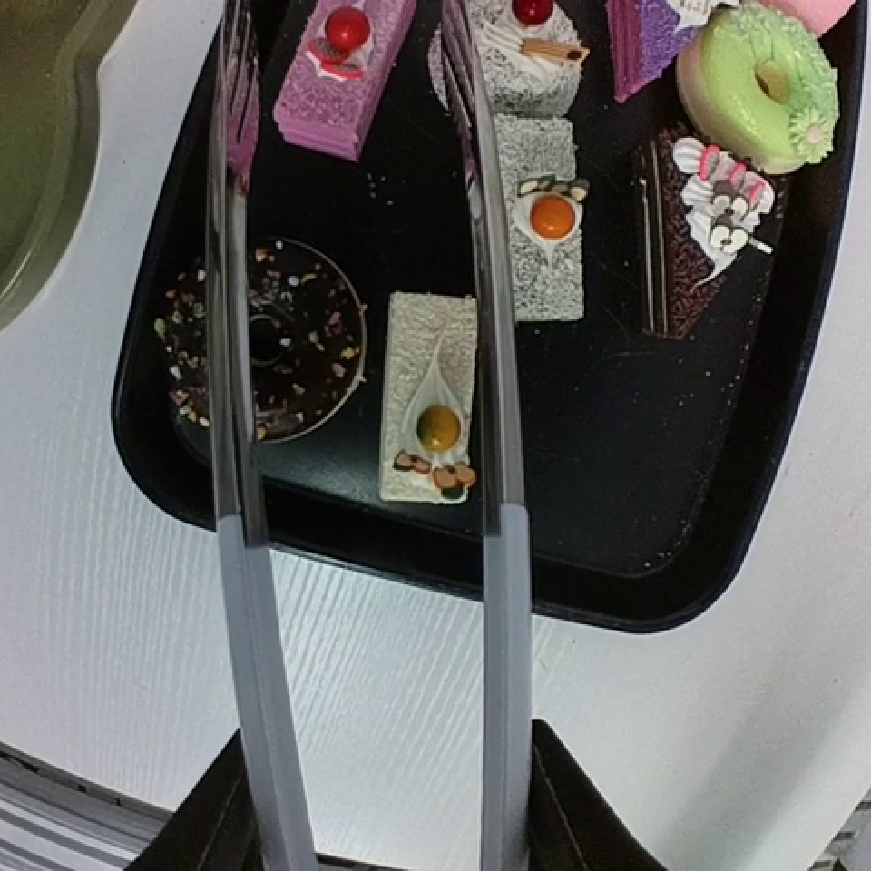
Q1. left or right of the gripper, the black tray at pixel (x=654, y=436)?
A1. Right for the black tray at pixel (x=654, y=436).

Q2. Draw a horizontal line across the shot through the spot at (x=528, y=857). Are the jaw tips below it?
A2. No.

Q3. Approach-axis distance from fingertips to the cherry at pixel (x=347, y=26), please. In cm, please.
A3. Estimated 13.5 centimetres.

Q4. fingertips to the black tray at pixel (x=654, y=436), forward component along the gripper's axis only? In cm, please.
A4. I'd say 14.3 centimetres.

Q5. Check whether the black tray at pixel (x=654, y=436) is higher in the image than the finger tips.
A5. Yes.

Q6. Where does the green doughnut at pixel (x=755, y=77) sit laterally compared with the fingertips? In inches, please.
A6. Maybe 5.2 inches right.

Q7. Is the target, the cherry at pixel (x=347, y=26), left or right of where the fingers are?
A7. Hmm, left.

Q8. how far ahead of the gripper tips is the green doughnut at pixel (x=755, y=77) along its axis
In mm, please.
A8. Around 153 millimetres forward.

